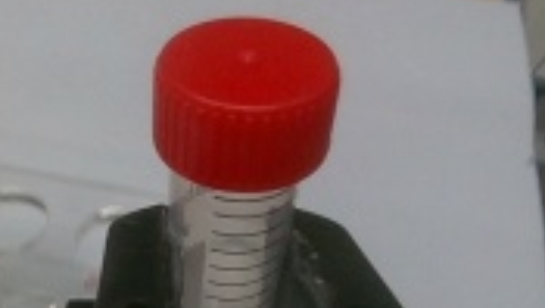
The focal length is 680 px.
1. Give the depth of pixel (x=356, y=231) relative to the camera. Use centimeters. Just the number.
24.0
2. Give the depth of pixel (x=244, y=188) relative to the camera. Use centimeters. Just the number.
6.3
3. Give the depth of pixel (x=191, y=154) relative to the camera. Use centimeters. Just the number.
6.1
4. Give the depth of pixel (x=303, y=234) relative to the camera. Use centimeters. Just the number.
9.1
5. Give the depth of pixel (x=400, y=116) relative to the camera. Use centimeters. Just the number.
29.2
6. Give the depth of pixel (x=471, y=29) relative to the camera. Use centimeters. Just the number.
34.9
